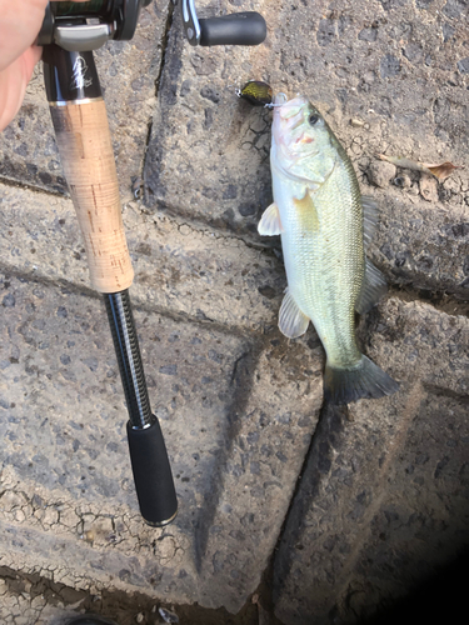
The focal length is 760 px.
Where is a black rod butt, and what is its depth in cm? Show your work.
Pixel: (151, 474)
Edges: (143, 428), (163, 525)
Size in the image = √((163 − 143)² + (525 − 428)²) = 99 px
Real size ≈ 6.5 cm
Distance = focal length × real size / size in the image = 760 × 6.5 / 99 = 49.9 cm
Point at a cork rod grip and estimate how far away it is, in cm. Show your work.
Pixel: (95, 191)
Edges: (75, 104), (115, 291)
Size in the image = √((115 − 75)² + (291 − 104)²) = 191 px
Real size ≈ 11.2 cm
Distance = focal length × real size / size in the image = 760 × 11.2 / 191 = 44.6 cm
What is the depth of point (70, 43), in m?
0.406
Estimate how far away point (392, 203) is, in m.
0.532
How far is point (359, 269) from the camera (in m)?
0.520
